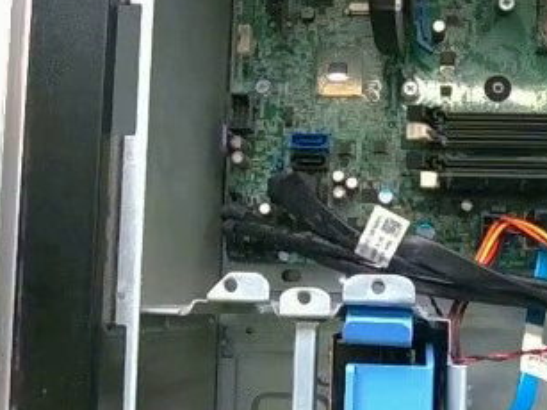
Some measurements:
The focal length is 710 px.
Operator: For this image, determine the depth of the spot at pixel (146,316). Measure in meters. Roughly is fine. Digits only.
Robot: 0.18
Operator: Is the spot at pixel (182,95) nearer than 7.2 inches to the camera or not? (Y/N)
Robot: N
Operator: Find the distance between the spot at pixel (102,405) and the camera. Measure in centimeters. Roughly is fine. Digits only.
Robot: 16
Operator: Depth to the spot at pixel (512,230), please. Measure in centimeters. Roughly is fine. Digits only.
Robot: 27
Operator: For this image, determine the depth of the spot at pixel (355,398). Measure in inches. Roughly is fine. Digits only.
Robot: 6
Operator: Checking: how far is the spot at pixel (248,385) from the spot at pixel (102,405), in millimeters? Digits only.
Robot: 167
